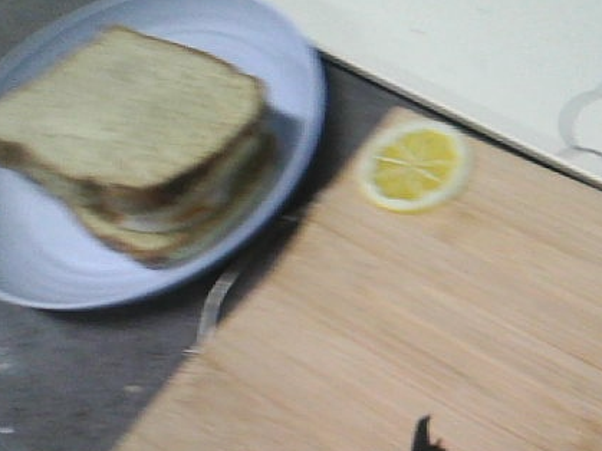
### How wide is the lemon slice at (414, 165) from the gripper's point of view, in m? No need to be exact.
Approximately 0.06m.

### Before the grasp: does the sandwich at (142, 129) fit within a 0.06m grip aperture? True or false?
False.

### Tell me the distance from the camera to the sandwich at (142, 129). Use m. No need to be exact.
Approximately 0.36m.

